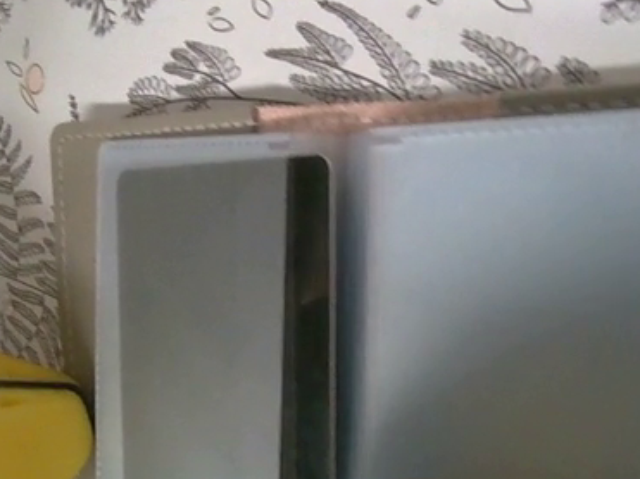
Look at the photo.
what's the real distance point (383, 80) to point (471, 18)
Reply in plain English. -> Taking depth into account, point (383, 80) and point (471, 18) are 1.7 centimetres apart.
Guess how far point (366, 379) is from the lens. Reply in plain English. -> Point (366, 379) has a depth from the camera of 10.3 centimetres.
How far away from the viewer does point (371, 221) sit? Reply in plain English. -> Point (371, 221) sits 10.2 centimetres from the camera.
How far is point (333, 452) located from point (476, 314)? Reply in plain English. -> The estimated distance from point (476, 314) to point (333, 452) is 3.4 centimetres.
What's the distance from my viewpoint to point (476, 314)? Reply in plain English. -> Seen from the camera, point (476, 314) lies at a depth of 9.3 centimetres.
Pick the farther one: point (563, 440) or point (333, 452). Reply in plain English. -> Of the pair point (563, 440) and point (333, 452), the one farther out is point (333, 452).
How far from the camera would you say point (383, 80) is? Reply in plain English. -> Point (383, 80) has a depth from the camera of 11.2 centimetres.
What's the depth of point (471, 18) in this frame? Reply in plain English. -> From the lens, point (471, 18) is about 10.3 centimetres away.
